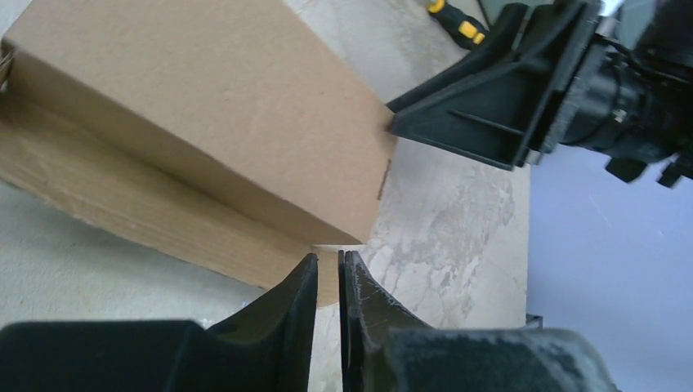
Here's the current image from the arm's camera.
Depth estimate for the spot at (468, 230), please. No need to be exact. 17in.
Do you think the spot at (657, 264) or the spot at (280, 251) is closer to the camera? The spot at (280, 251).
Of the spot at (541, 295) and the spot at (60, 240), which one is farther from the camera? The spot at (541, 295).
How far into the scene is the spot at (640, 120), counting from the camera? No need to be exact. 9in.
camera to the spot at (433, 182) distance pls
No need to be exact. 15in.
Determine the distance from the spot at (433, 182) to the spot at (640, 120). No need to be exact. 7in.
